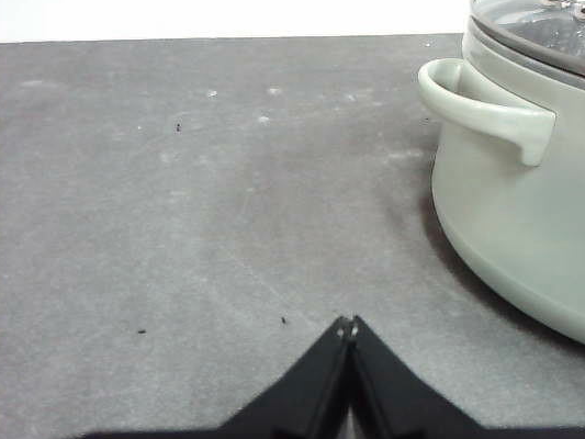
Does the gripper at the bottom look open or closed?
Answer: The gripper looks closed, with its fingertips together.
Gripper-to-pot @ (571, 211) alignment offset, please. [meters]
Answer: 0.095 to the right and 0.005 up
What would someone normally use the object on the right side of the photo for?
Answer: It is normally used for cooking food, such as soups or stews.
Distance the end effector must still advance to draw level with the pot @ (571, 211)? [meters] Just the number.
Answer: 0.088
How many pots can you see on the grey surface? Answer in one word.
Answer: One
